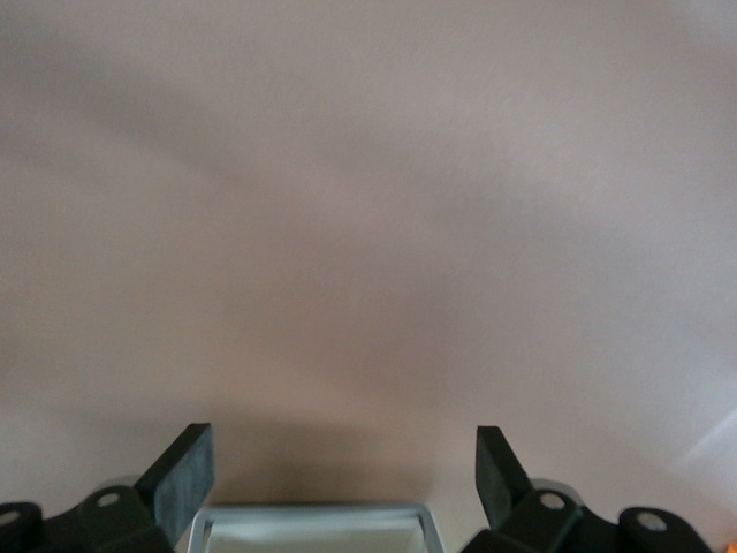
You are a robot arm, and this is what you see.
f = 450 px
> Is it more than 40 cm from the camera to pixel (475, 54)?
No
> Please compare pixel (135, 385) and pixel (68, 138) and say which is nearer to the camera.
pixel (68, 138)
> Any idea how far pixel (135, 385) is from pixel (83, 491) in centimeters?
16.1
